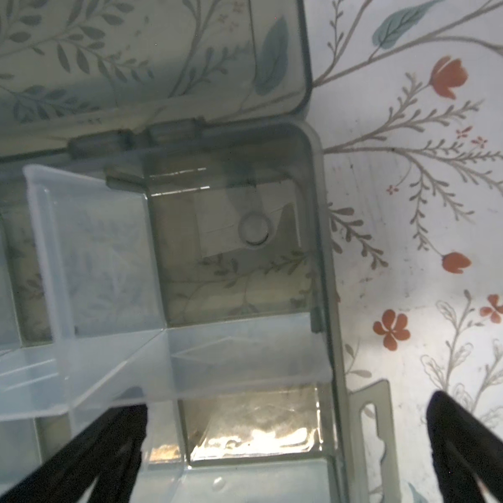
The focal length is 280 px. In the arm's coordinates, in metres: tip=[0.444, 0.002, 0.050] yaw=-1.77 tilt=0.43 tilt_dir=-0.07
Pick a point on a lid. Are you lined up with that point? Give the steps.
Lid: pixel (23, 76)
Where the gripper would land: (289, 356)
Gap right in the image ≈ -0.122 m
Gap up in the image ≈ 0.122 m
Image right, in the arm's axes = (cos(yaw), sin(yaw)) = (cos(-1.77), sin(-1.77)) = (-0.198, -0.980)
Image up, in the arm's axes = (-sin(yaw), cos(yaw)) = (0.980, -0.198)
Move = gap right · image right + gap up · image up = -0.122 · (-0.198, -0.980) + 0.122 · (0.980, -0.198) = (0.144, 0.095) m
Target = tip + move = (0.444, 0.002) + (0.144, 0.095) = (0.588, 0.097) m
Length of the move = √(0.144² + 0.095²) = 0.173 m
Lined up (within 0.02 m)? 0.173 ≥ 0.02, so no
